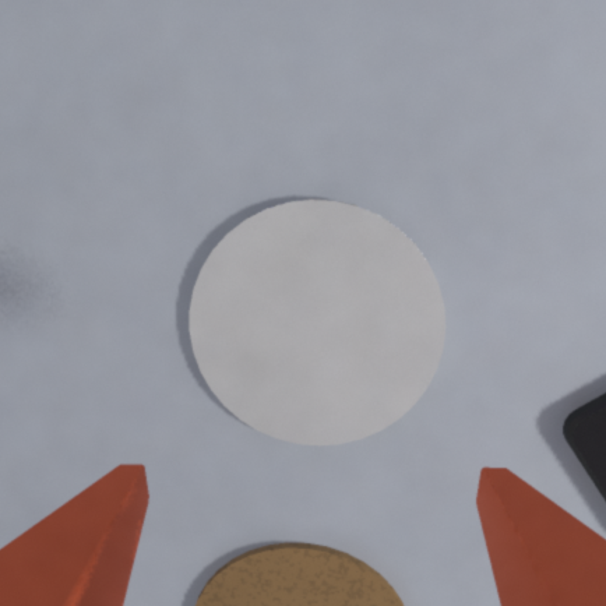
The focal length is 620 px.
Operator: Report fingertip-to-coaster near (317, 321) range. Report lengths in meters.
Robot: Close to 0.100 m.
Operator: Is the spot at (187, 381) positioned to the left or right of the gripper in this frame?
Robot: Confirmed: left.
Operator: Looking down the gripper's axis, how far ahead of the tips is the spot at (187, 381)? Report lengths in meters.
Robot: Around 0.101 m to go.
